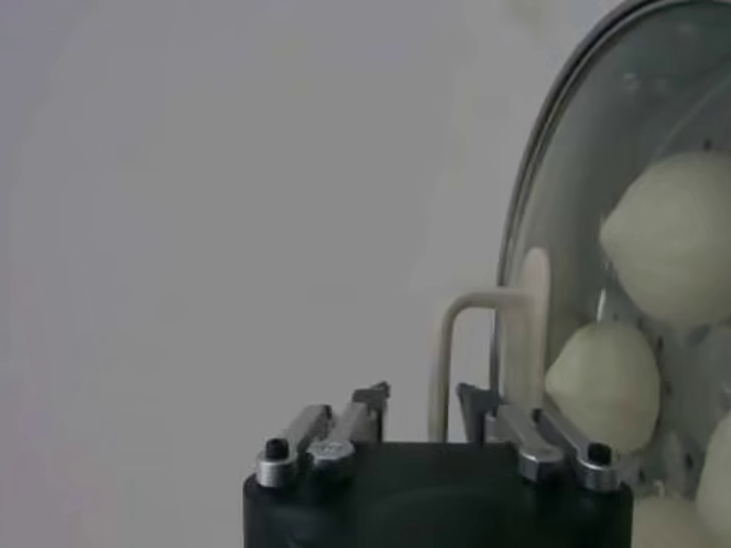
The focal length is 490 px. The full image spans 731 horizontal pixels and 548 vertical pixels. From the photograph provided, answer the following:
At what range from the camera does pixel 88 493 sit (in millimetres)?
565

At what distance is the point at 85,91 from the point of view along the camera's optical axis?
55.6cm

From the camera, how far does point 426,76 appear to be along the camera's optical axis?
523 millimetres

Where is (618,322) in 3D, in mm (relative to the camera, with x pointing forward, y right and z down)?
(274, 148, 28)

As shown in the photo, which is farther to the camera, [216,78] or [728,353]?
[216,78]

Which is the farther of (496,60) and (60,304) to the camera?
(60,304)

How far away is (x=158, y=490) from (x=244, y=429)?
11.3cm

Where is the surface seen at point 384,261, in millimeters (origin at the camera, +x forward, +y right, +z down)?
(550, 23, -14)

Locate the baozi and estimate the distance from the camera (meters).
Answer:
[690,236], 0.185 meters

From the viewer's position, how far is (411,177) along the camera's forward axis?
0.526m

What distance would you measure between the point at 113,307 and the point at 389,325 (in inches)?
12.00

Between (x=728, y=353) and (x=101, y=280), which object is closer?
(x=728, y=353)

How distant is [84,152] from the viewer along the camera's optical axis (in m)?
0.558

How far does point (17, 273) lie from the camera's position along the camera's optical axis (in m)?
0.573

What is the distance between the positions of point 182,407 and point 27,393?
18.3 centimetres

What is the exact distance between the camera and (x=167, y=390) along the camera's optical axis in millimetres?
553

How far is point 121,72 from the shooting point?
55.2cm

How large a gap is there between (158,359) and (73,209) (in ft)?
0.618
